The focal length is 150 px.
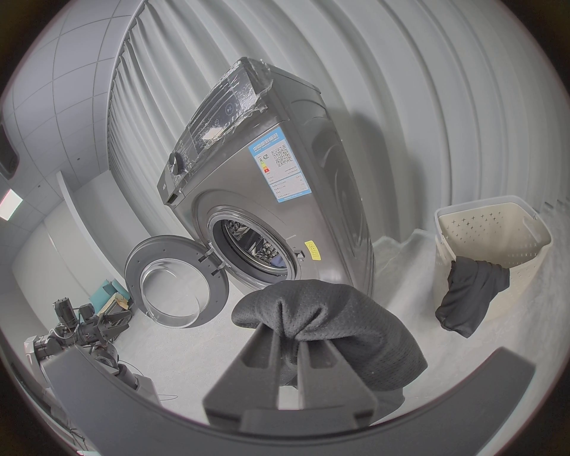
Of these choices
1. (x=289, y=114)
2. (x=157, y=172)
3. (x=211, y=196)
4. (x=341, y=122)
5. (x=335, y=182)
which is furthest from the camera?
(x=157, y=172)

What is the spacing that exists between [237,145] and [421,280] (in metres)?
0.832

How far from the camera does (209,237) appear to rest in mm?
539

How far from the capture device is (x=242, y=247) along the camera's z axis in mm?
643

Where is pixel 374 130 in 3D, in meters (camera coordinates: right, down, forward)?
(0.364, -0.397, 0.510)

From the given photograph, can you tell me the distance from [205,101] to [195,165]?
0.141 metres

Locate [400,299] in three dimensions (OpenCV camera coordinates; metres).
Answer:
(0.490, 0.305, 0.521)

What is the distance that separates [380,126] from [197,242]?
87.9 centimetres

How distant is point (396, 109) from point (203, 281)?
109.1cm

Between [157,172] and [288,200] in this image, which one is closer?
[288,200]

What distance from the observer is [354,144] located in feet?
2.004

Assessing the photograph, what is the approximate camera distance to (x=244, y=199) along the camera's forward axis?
319 mm

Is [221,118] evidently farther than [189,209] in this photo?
No

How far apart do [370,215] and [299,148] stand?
69.5cm

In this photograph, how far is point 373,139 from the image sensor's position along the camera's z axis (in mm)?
543

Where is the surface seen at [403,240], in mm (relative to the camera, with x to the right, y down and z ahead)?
(658, 75, 729)

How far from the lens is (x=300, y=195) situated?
0.248 m

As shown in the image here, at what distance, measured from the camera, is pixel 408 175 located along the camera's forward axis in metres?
0.577

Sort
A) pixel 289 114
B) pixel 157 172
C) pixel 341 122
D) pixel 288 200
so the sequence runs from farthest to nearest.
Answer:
pixel 157 172 > pixel 341 122 > pixel 288 200 > pixel 289 114

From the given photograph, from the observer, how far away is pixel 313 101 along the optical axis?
325mm

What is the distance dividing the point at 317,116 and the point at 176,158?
1.182ft

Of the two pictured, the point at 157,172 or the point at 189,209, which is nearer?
the point at 189,209

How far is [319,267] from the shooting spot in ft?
1.112
